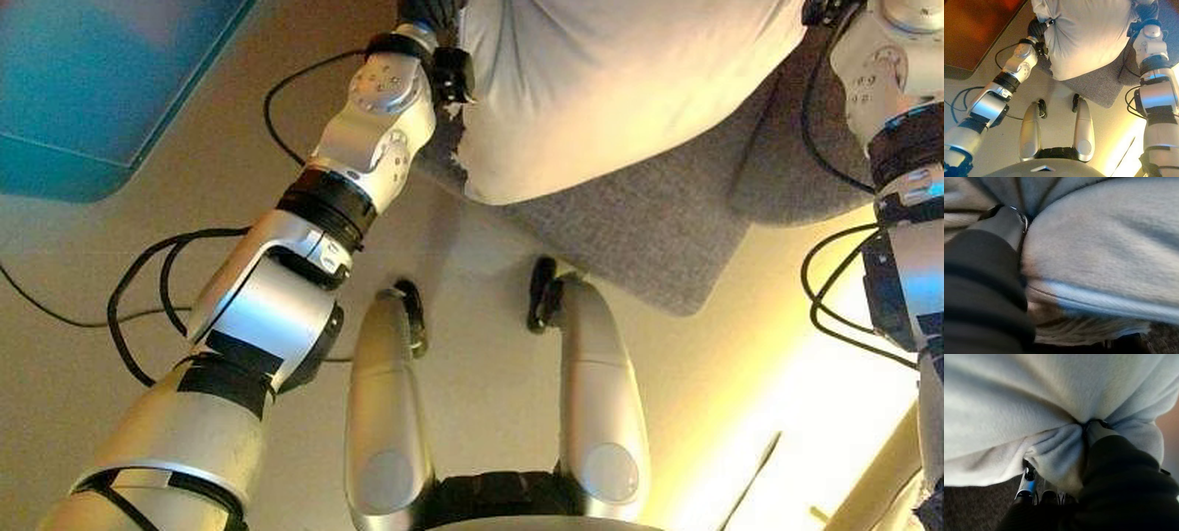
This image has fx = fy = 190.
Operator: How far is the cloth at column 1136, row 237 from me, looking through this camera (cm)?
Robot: 6.4
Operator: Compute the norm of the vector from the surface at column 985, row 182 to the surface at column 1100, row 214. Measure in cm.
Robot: 5.5
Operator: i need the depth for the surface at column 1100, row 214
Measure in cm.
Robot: 6.8
